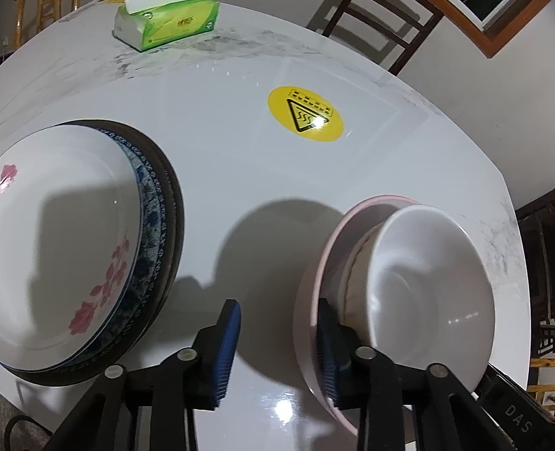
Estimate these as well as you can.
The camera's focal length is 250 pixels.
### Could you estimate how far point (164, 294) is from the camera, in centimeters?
13.3 centimeters.

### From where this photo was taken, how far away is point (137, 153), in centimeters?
16.0 centimeters.

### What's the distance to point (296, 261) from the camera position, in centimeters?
19.6 centimeters.

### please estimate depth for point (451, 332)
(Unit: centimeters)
13.5 centimeters.

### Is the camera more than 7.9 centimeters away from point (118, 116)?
Yes.

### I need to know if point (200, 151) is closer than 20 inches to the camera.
Yes.

